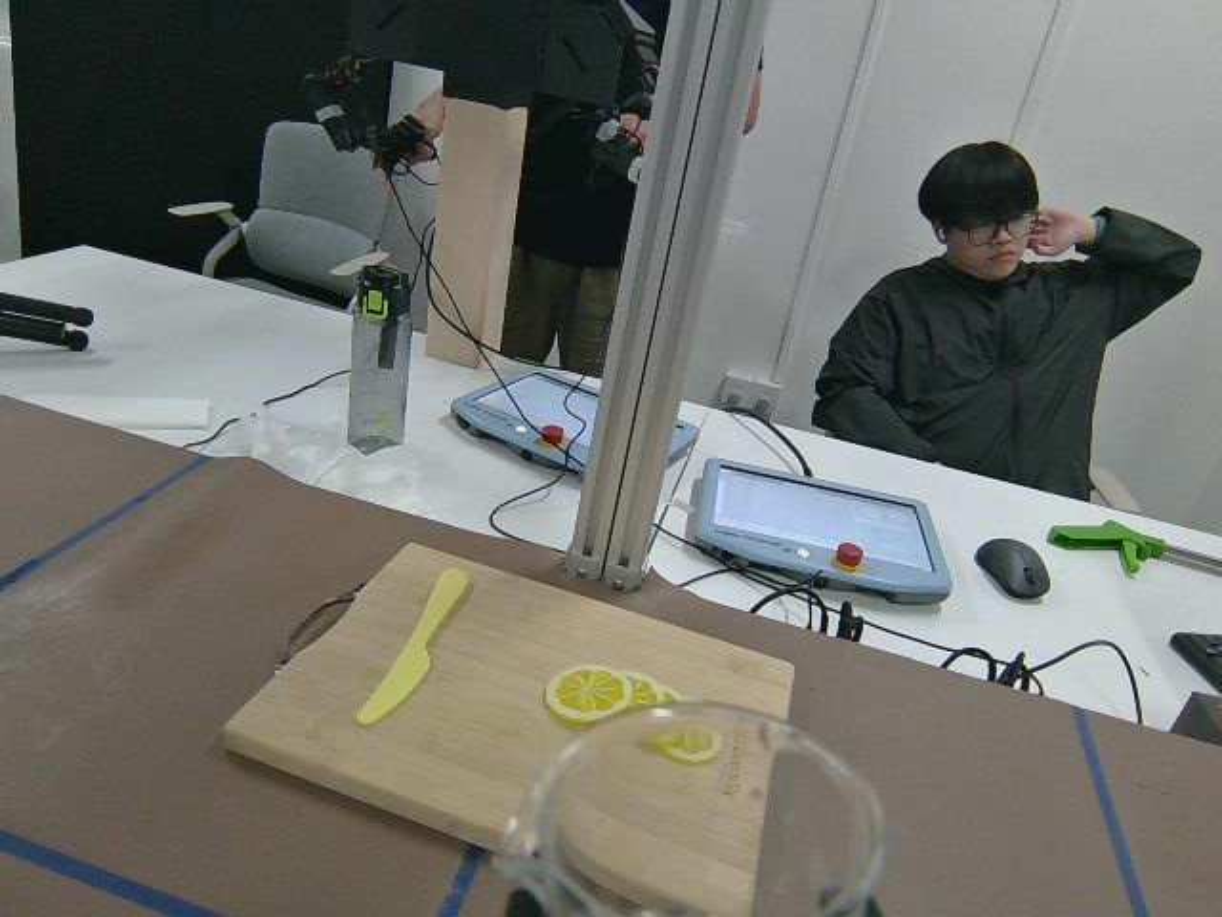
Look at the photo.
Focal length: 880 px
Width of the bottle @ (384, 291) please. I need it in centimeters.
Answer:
6.4 cm
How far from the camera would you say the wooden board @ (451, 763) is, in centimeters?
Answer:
53.8 cm
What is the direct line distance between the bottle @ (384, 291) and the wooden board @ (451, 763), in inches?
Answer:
24.3 in
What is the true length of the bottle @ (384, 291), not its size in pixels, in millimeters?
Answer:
225 mm
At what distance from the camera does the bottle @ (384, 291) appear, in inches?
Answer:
39.4 in
